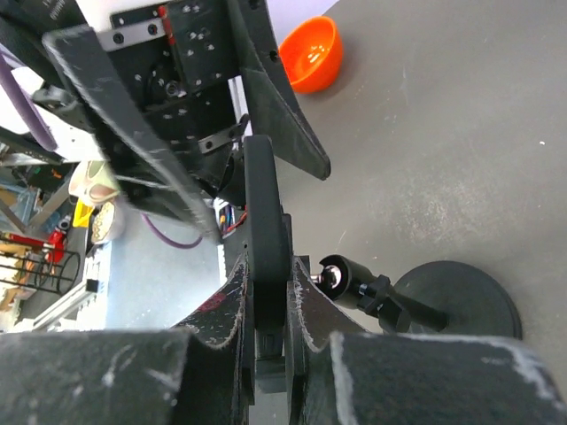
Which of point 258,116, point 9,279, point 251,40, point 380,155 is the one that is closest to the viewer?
point 251,40

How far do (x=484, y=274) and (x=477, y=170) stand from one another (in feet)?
0.343

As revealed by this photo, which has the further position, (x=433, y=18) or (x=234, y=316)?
(x=433, y=18)

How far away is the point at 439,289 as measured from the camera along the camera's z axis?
31.0 cm

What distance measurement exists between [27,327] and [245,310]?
40.16 inches

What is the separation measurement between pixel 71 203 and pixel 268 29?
3733 mm

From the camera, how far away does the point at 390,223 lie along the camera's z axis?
0.376 m

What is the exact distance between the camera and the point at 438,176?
0.359 metres

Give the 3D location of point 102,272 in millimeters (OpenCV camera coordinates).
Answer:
(-406, 128, 774)

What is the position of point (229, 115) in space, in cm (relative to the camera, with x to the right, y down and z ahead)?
(-3.8, -7.1, 24.7)

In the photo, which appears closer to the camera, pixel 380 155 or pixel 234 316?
pixel 234 316

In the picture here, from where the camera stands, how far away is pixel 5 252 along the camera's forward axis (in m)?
3.224

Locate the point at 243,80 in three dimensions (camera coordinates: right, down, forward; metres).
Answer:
(-0.027, -0.090, 0.229)

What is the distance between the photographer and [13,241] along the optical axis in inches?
128.58

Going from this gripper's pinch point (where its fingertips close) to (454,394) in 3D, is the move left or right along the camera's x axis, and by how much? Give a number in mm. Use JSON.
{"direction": "right", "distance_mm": 19}

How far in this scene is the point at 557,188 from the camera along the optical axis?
0.289 meters

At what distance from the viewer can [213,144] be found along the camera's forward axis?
0.243 meters

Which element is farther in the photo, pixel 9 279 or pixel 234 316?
pixel 9 279

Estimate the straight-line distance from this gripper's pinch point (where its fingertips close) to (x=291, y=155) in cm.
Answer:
9.7

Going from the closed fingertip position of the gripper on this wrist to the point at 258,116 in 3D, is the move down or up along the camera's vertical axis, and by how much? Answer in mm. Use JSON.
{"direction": "up", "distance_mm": 87}

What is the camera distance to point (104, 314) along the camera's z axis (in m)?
0.702

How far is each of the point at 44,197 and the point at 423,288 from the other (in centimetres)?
377.8

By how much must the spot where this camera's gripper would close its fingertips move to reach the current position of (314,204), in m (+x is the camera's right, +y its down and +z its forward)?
(0.045, -0.035, 0.305)

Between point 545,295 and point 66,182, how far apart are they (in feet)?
11.588

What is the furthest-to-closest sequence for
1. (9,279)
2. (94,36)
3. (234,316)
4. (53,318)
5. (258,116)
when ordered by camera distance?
1. (9,279)
2. (53,318)
3. (258,116)
4. (94,36)
5. (234,316)

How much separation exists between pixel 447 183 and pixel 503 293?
0.392ft

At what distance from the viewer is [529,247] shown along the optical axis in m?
0.288
